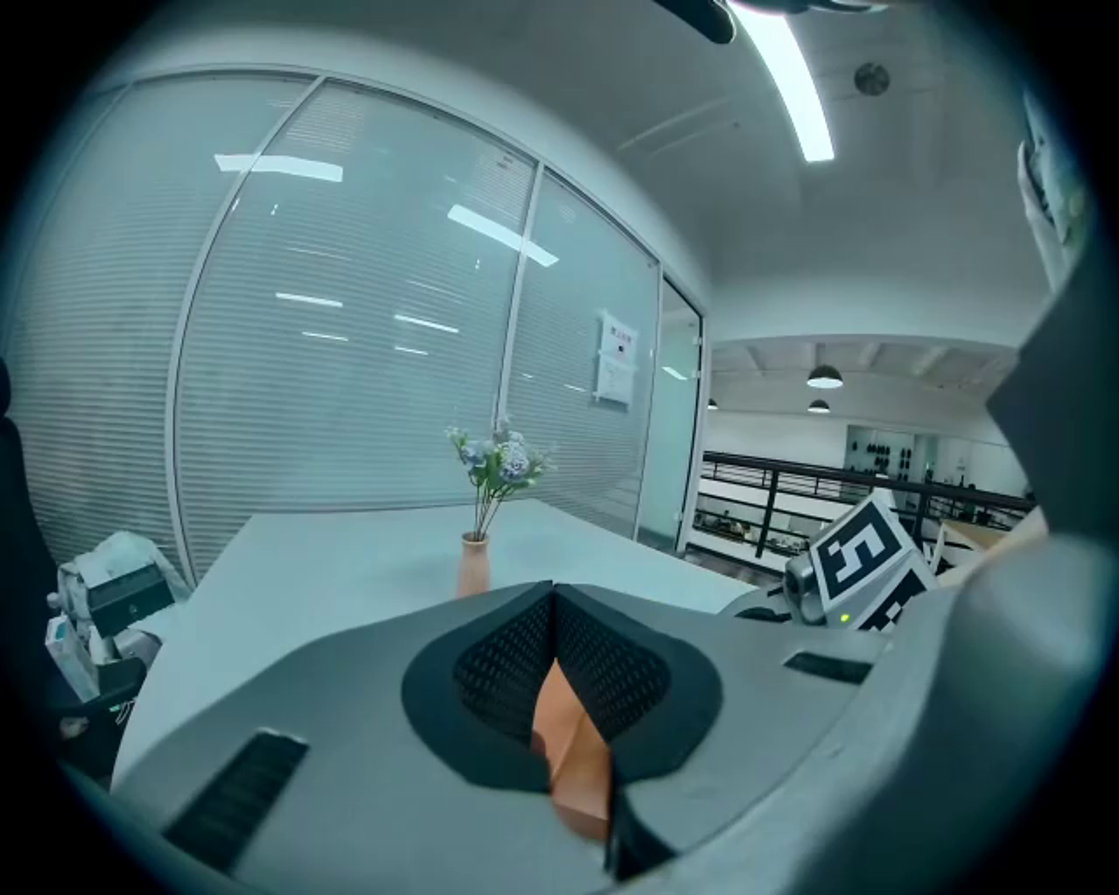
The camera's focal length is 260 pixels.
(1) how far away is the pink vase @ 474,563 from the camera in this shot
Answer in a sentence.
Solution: The camera depth at the pink vase @ 474,563 is 382 mm.
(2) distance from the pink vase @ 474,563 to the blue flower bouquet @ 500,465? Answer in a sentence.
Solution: The 3D distance between the pink vase @ 474,563 and the blue flower bouquet @ 500,465 comes to 164 mm.
